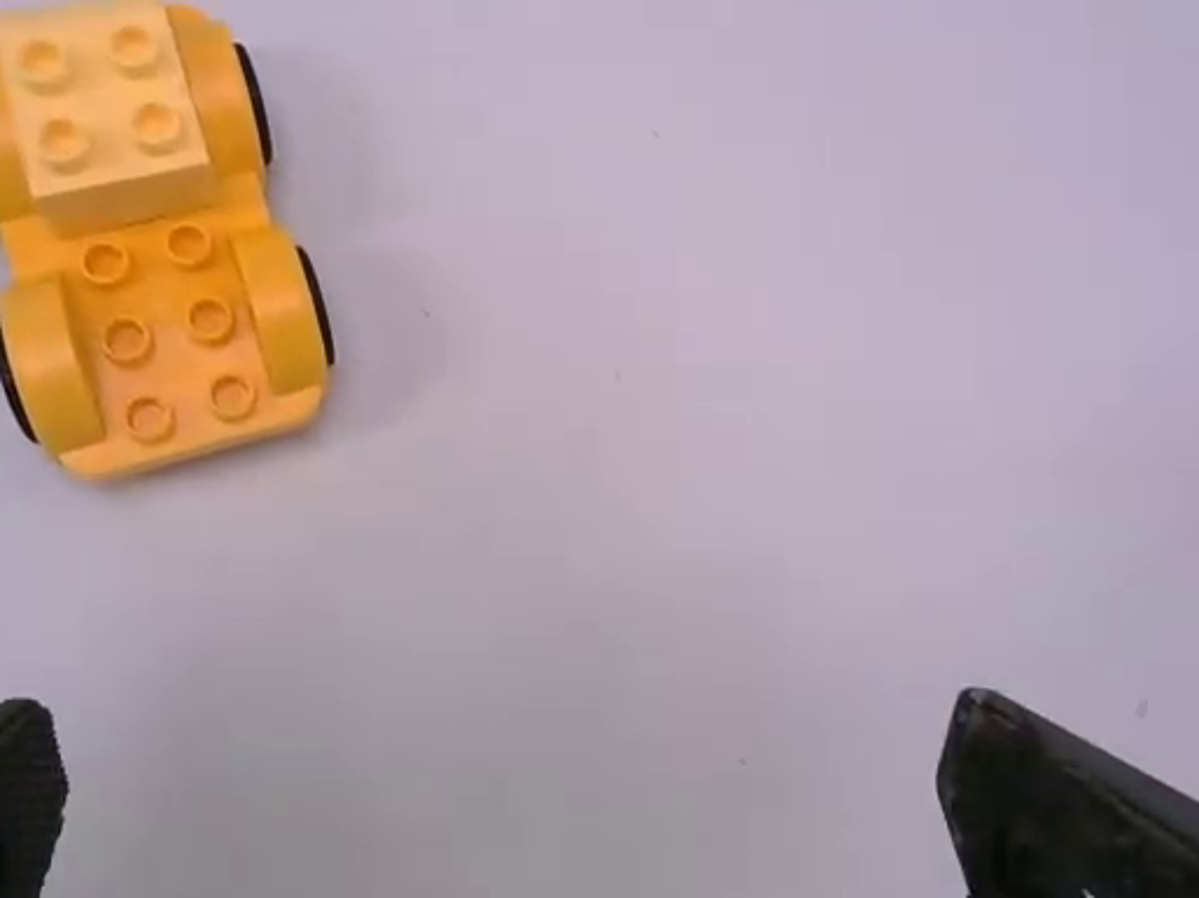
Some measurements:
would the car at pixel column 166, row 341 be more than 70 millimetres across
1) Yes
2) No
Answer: 2
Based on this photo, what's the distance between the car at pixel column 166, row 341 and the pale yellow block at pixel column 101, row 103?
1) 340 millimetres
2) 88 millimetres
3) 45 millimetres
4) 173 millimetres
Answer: 3
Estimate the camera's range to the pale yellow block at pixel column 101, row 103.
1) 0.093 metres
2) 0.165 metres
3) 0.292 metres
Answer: 2
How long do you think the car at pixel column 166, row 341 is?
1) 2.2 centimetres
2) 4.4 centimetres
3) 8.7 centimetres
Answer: 3
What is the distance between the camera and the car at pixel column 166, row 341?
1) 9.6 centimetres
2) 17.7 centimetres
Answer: 2
